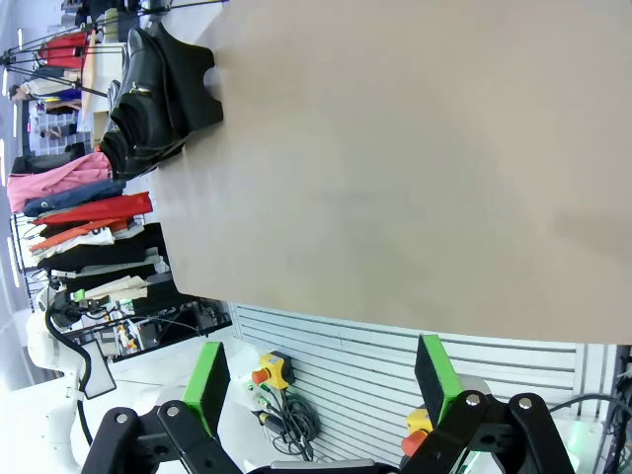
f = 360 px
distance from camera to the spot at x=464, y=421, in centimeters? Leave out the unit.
11.2
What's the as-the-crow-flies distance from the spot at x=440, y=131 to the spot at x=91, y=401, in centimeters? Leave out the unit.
131.3
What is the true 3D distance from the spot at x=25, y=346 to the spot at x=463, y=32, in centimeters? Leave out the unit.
733.0
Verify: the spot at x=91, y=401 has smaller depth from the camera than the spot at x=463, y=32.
No.
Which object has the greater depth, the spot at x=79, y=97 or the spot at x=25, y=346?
spot at x=25, y=346
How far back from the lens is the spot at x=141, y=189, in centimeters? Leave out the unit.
215.5
